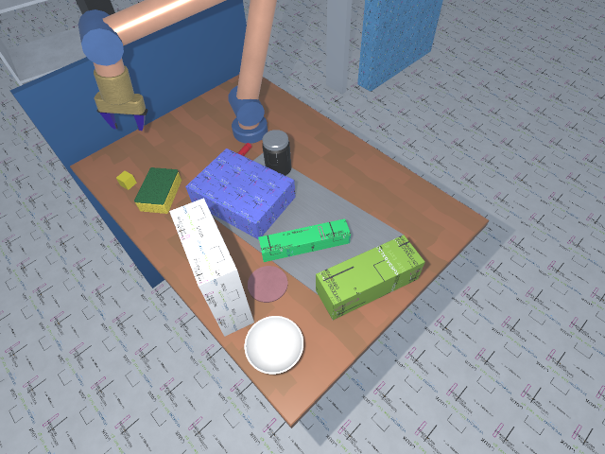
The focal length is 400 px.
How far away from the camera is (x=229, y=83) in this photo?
1.298 m

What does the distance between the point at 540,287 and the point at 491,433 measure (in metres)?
0.627

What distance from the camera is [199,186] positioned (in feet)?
3.118

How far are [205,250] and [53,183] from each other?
1782 millimetres

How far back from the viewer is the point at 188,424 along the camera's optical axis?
4.469 ft

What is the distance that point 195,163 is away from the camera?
3.581ft

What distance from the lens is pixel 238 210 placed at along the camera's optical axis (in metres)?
0.905

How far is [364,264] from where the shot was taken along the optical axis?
0.802 metres

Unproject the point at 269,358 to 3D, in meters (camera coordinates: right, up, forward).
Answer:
(-0.062, -0.252, 0.770)

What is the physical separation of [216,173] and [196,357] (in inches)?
32.52

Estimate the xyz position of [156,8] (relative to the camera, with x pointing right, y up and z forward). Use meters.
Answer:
(-0.290, 0.435, 0.800)

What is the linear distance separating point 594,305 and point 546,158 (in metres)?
0.809

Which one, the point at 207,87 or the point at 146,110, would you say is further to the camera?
the point at 207,87

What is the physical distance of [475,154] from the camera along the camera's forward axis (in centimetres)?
206.3

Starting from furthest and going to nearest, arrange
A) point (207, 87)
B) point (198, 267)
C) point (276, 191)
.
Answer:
point (207, 87) > point (276, 191) > point (198, 267)

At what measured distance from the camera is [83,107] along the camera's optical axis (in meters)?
1.033

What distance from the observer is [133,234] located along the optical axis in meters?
0.958

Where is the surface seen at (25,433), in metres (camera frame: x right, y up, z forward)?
(-0.935, -0.698, 1.361)

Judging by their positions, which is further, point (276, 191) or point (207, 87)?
point (207, 87)

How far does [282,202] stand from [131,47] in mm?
564

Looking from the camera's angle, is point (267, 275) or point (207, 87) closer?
point (267, 275)

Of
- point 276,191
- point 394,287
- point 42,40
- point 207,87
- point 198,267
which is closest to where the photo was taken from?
point 198,267

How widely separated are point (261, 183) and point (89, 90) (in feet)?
1.672
